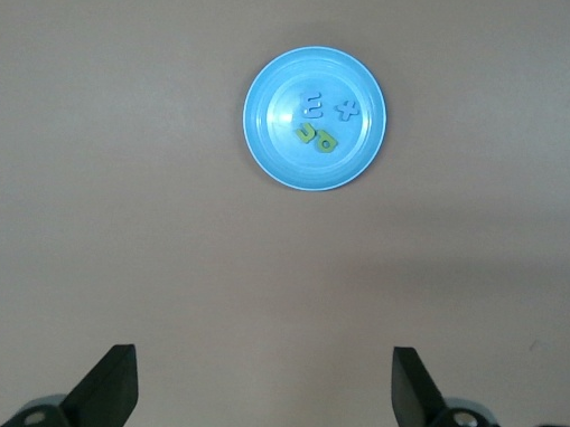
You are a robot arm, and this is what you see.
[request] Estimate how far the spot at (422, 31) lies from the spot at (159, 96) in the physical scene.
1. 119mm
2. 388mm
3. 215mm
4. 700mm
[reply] 2.
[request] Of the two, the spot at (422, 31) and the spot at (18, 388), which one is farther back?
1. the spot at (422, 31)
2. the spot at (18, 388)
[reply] 2.
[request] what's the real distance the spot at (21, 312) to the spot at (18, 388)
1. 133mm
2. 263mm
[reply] 1.
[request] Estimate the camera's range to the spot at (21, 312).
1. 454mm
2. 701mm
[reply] 2.
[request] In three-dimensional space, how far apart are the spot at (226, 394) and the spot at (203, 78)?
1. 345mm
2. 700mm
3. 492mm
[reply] 3.
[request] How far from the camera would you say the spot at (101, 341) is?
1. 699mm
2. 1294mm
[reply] 1.
